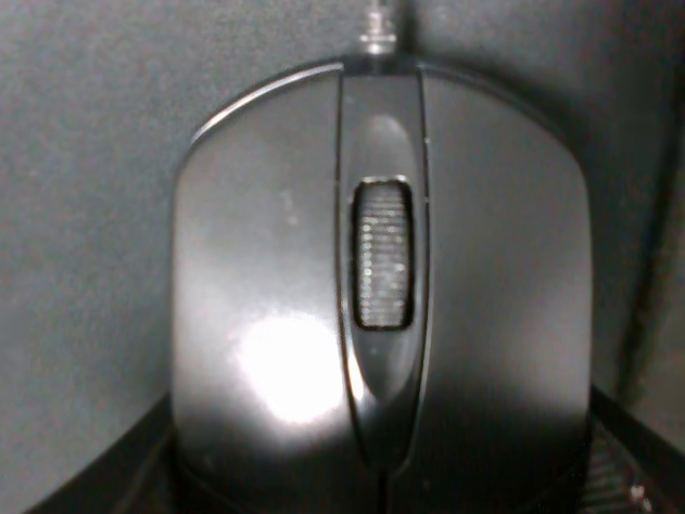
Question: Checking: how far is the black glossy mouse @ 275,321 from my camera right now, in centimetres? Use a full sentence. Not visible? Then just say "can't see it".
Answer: The black glossy mouse @ 275,321 has a depth from the camera of 9.1 cm.

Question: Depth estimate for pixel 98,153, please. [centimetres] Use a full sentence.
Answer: The picture puts pixel 98,153 at a depth of 12.1 cm.

